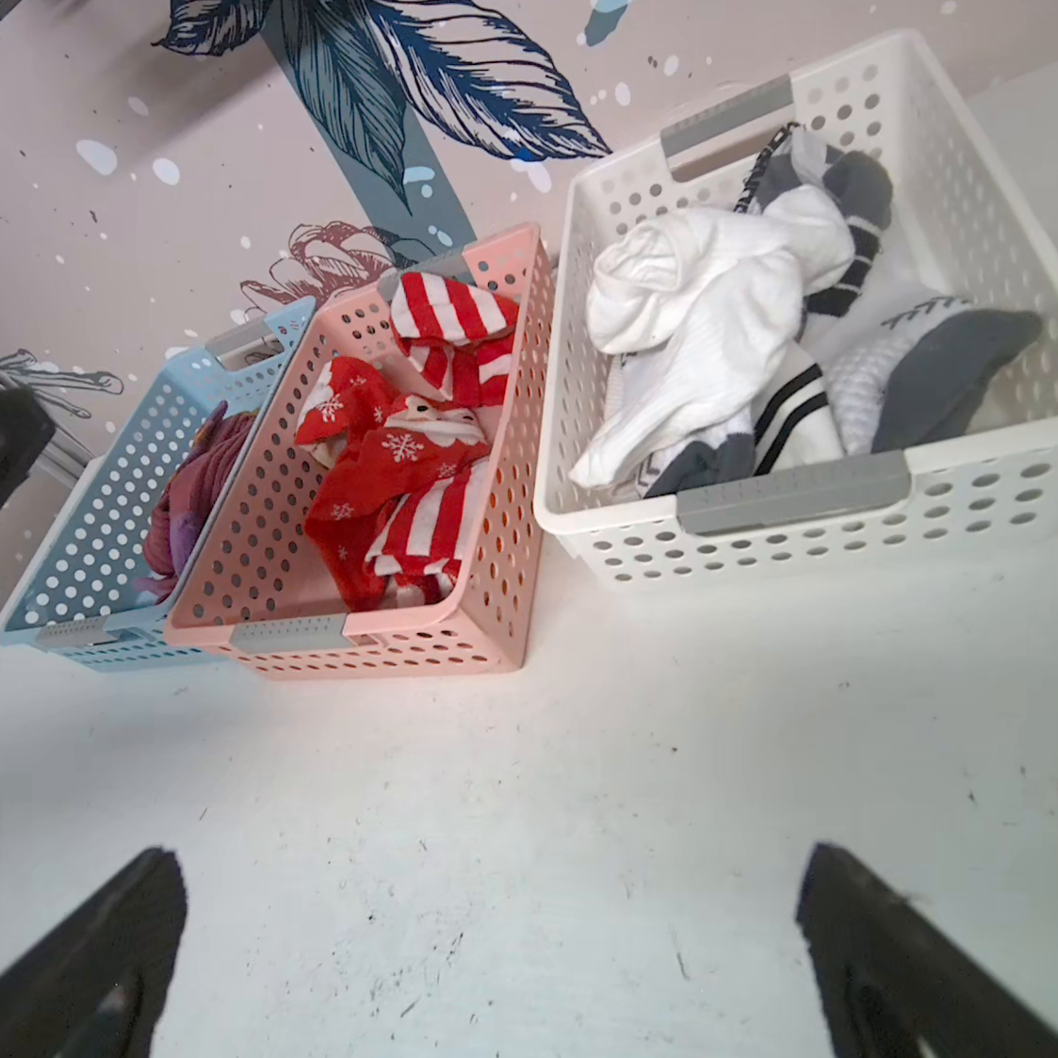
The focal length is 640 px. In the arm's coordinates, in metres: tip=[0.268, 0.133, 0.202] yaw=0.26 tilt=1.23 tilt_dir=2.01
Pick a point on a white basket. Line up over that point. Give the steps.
White basket: pixel (984, 490)
Going straight down, the gripper lands at: (730, 1024)
Error right in the image ≈ 0.136 m
Error up in the image ≈ 0.142 m
Image right, in the arm's axes = (cos(yaw), sin(yaw)) = (cos(0.26), sin(0.26)) = (0.966, 0.257)
Image up, in the arm's axes = (-sin(yaw), cos(yaw)) = (-0.257, 0.966)
Move = error right × image right + error up × image up = 0.136 × (0.966, 0.257) + 0.142 × (-0.257, 0.966) = (0.095, 0.172) m
New position = tip + move = (0.268, 0.133) + (0.095, 0.172) = (0.363, 0.305) m
Distance to move = √(0.095² + 0.172²) = 0.196 m
Already lined up (within 0.02 m)? 0.196 ≥ 0.02, so no
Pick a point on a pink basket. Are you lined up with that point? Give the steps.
Pink basket: pixel (268, 573)
Going straight down, the gripper lands at: (730, 1024)
Error right in the image ≈ -0.251 m
Error up in the image ≈ 0.243 m
Image right, in the arm's axes = (cos(yaw), sin(yaw)) = (cos(0.26), sin(0.26)) = (0.966, 0.257)
Image up, in the arm's axes = (-sin(yaw), cos(yaw)) = (-0.257, 0.966)
Move = error right × image right + error up × image up = -0.251 × (0.966, 0.257) + 0.243 × (-0.257, 0.966) = (-0.305, 0.170) m
New position = tip + move = (0.268, 0.133) + (-0.305, 0.170) = (-0.037, 0.303) m
Distance to move = √((-0.305)² + 0.170²) = 0.349 m
Lined up (within 0.02 m)? 0.349 ≥ 0.02, so no
